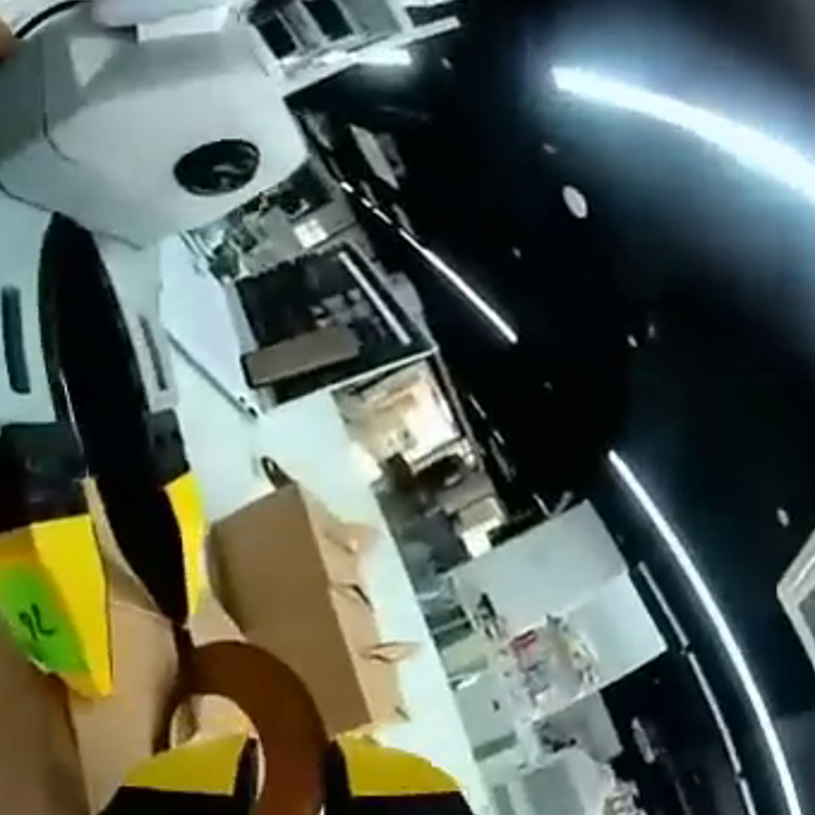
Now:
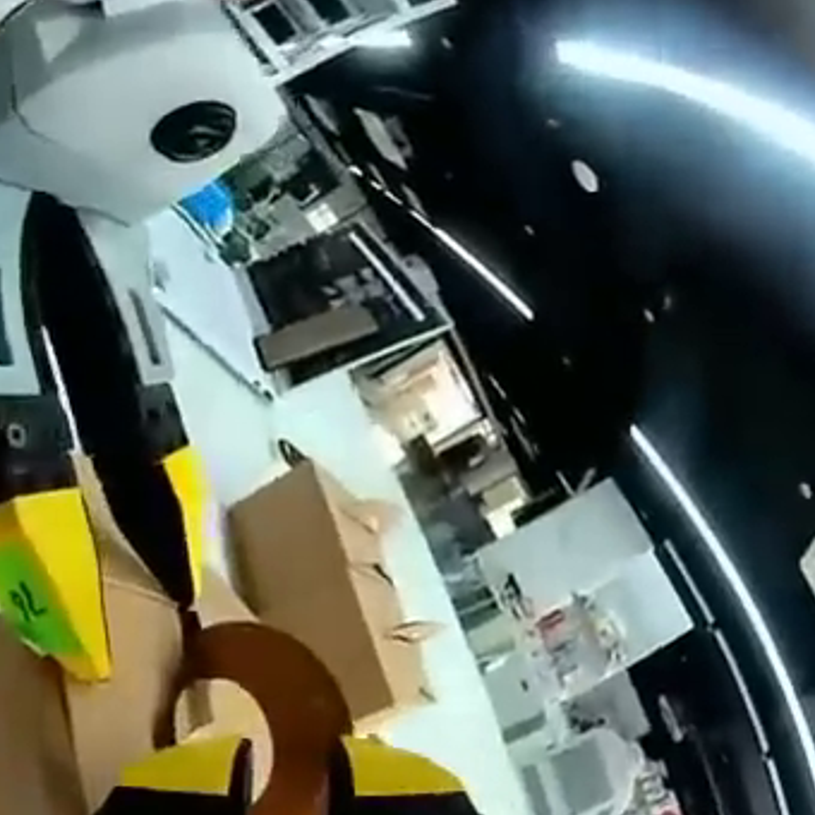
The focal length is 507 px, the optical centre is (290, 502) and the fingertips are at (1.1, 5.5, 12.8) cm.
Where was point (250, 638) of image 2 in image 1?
[240, 657]
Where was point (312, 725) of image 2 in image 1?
[297, 740]
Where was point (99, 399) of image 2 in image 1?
[109, 424]
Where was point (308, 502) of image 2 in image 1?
[292, 523]
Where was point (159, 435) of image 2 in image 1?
[164, 461]
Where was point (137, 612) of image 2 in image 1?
[135, 630]
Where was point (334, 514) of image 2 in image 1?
[317, 536]
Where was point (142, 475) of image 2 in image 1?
[147, 500]
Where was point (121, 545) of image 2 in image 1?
[121, 565]
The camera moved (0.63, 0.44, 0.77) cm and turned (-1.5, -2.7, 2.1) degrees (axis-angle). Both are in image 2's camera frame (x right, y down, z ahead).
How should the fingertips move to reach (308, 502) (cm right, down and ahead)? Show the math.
Match in image 1: (292, 523)
Lens distortion: small
With the camera's turn undone = (292, 523) rotated by (1.5, 2.7, -2.1) degrees = (316, 509)
Disparity in x = 316 - 308 = 8 px, too small to triangulate
Depth: about 37.0 cm
Right of the camera = (x - centre x) * depth / focal length = (308 - 290) * 37.0 / 507 = 1.3 cm
Down from the camera = (y - centre y) * depth / focal length = (502 - 502) * 37.0 / 507 = 0.0 cm
Offset = (right, down, depth) - fingertips = (1.3, 0.0, 37.0) - (1.1, 5.5, 12.8) = (0.2, -5.5, 24.2) cm
Between the fingers? no
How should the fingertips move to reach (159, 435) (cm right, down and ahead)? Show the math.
Match in image 1: (164, 461)
Lens distortion: small
With the camera's turn undone = (164, 461) rotated by (1.5, 2.7, -2.1) degrees = (187, 452)
Disparity in x = 187 - 159 = 28 px
Pixels from centre = 187 - 290 = -103 px
Depth = (focal length * move right - pixels from centre * move ahead) / disparity = (507 * 0.63 - (-103) * 0.77) / 28 = (319.41 - (-79.31)) / 28 = 398.72 / 28 = 14.2 cm
Right of the camera = (x - centre x) * depth / focal length = (159 - 290) * 14.2 / 507 = -3.7 cm
Down from the camera = (y - centre y) * depth / focal length = (435 - 502) * 14.2 / 507 = -1.9 cm
Offset = (right, down, depth) - fingertips = (-3.7, -1.9, 14.2) - (1.1, 5.5, 12.8) = (-4.8, -7.4, 1.4) cm
Between the fingers? no
